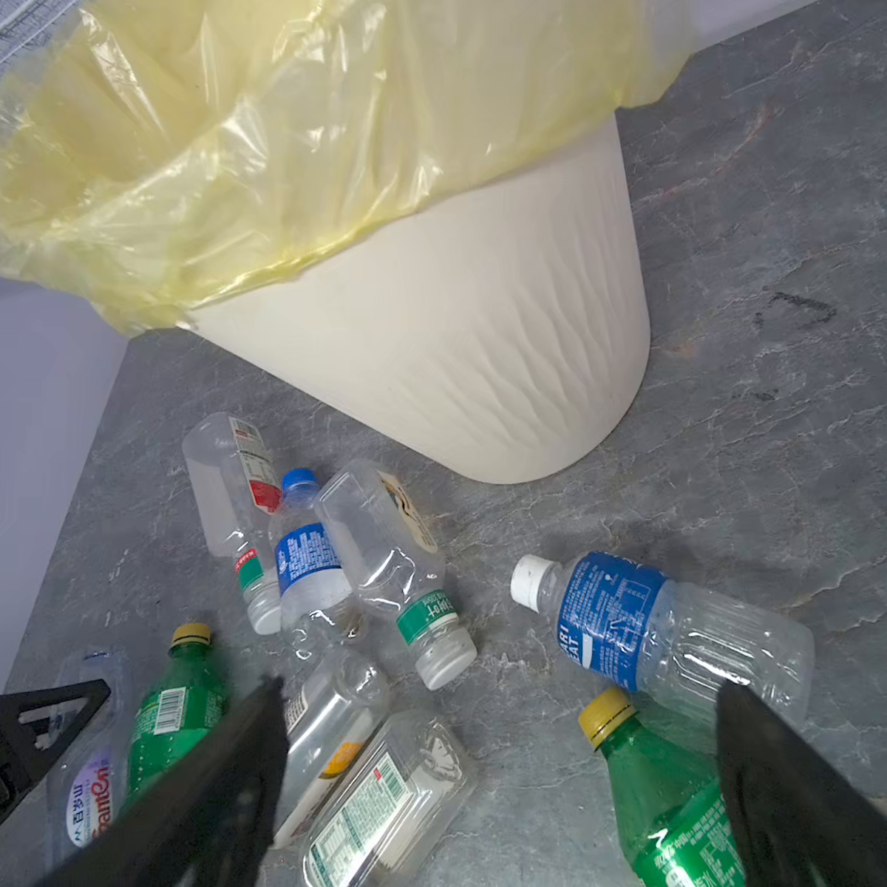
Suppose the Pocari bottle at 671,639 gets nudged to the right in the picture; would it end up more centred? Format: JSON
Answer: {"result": "no"}
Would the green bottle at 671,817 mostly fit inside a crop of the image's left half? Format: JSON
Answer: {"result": "no"}
